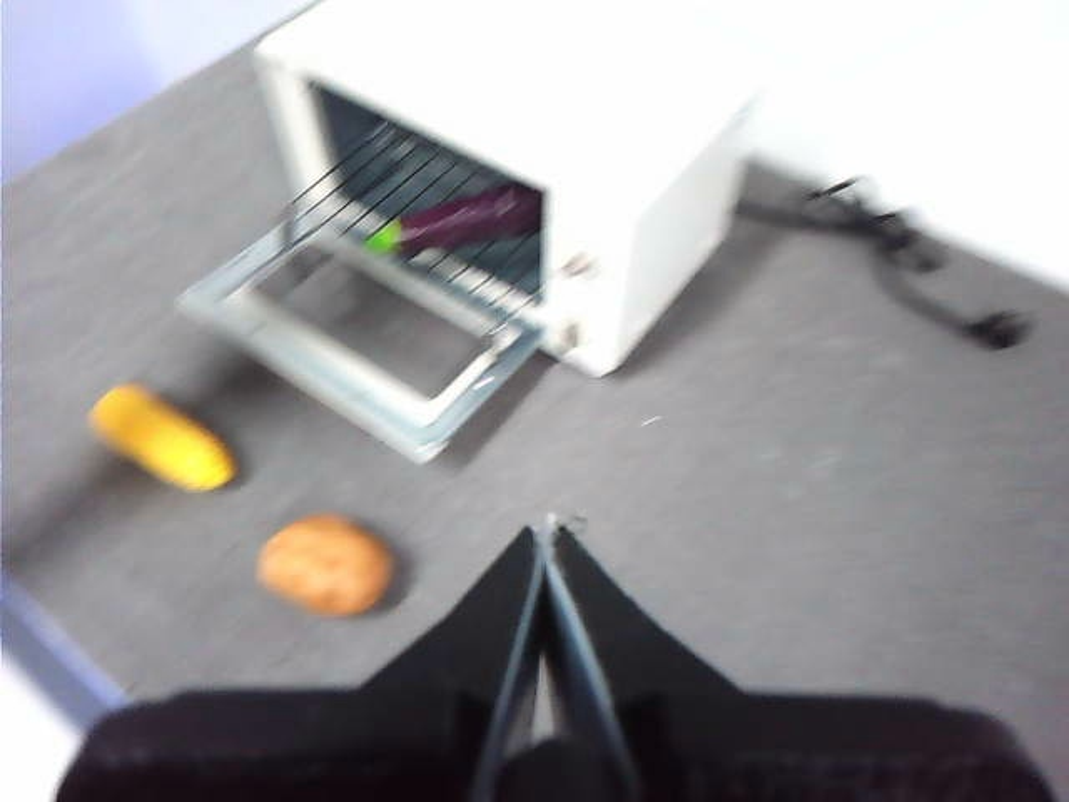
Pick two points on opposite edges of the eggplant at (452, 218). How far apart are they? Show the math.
True size ≈ 3.9 cm
Edge pixels: (449, 201), (459, 247)
Size in the image = √((459 − 449)² + (247 − 201)²) = 47 px
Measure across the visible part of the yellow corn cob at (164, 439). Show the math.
True size ≈ 5.1 cm
Edge pixels: (145, 469), (181, 413)
Size in the image = √((181 − 145)² + (469 − 413)²) = 67 px
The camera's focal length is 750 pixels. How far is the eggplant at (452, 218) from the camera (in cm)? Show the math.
Depth = focal length × true size / size in the image = 750 × 3.9 / 47 = 62.2 cm
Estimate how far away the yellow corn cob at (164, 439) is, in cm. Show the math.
Depth = focal length × true size / size in the image = 750 × 5.1 / 67 = 57.1 cm
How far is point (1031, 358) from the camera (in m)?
0.711
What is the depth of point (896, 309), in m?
0.744
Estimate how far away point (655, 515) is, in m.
0.610
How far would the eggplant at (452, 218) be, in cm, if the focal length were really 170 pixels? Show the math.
Depth = focal length × true size / size in the image = 170 × 3.9 / 47 = 14.1 cm
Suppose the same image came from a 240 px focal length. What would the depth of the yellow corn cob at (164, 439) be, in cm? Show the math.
Depth = focal length × true size / size in the image = 240 × 5.1 / 67 = 18.3 cm
